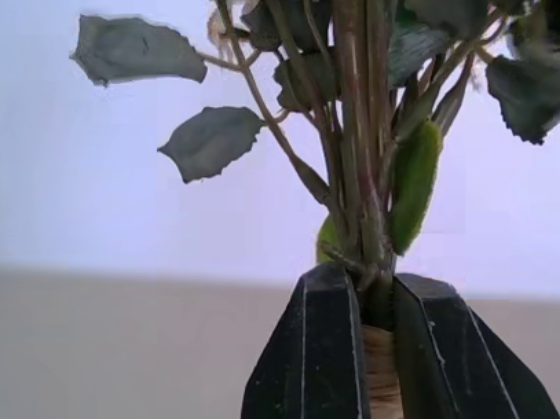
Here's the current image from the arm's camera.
> camera to pixel x=508, y=61 distance pls
(Unit: m) A rough figure will do. Return JSON.
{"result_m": 0.10}
> From this vantage point, how far off is pixel x=281, y=19, in m? A rough figure will do. Return JSON.
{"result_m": 0.10}
> How far from the camera would you say pixel x=412, y=291 is, in m? A rough figure will do. Return JSON.
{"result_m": 0.09}
> I'd like to know which is nearer the camera: pixel x=336, y=383 or pixel x=168, y=70. Return JSON.
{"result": "pixel x=336, y=383"}
> depth of pixel x=370, y=241
(Unit: m) A rough figure will do. Return JSON.
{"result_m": 0.10}
> camera to pixel x=318, y=322 distance pls
(Unit: m) A rough figure will do. Return JSON.
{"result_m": 0.07}
> how far pixel x=168, y=70 from pixel x=412, y=291
(Unit: m) A rough figure will do. Return JSON.
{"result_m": 0.09}
